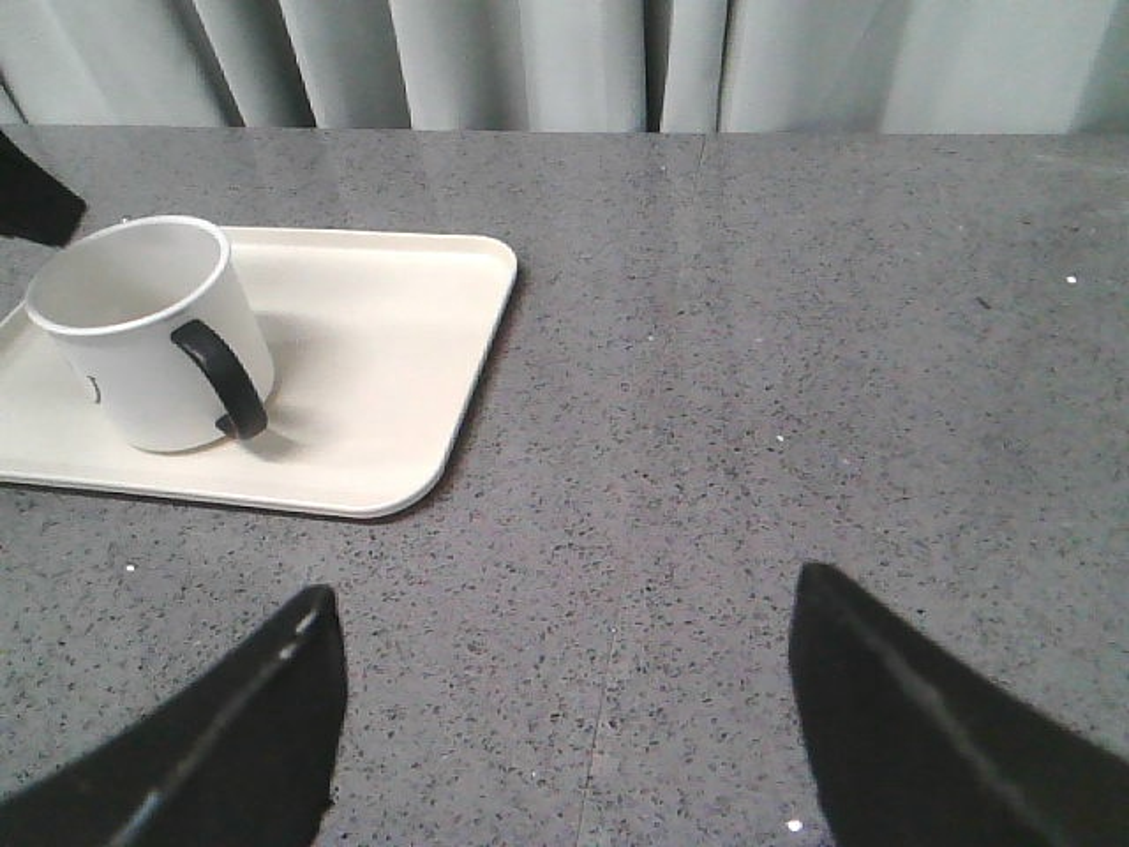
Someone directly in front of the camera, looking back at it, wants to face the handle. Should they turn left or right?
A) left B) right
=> B)
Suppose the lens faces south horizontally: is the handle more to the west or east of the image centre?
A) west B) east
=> B)
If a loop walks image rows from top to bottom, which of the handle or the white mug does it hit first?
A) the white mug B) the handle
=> A)
